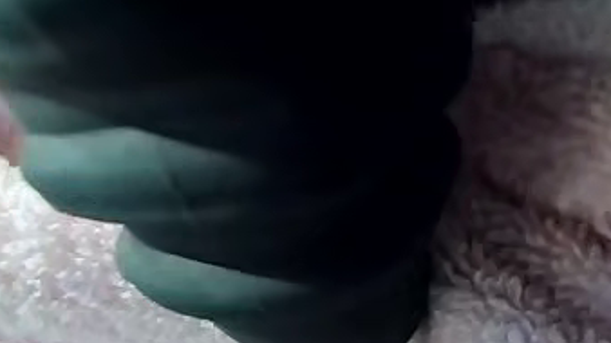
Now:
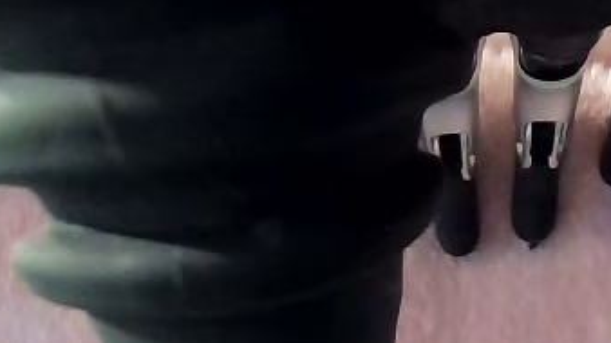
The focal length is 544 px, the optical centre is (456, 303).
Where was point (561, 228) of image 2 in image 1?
out of view
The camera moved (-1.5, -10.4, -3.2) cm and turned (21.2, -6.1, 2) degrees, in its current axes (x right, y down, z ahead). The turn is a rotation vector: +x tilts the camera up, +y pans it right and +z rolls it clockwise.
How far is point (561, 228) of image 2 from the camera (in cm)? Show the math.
In image 1: out of view, so can't triangulate
Estimated depth ≈ 17.0 cm
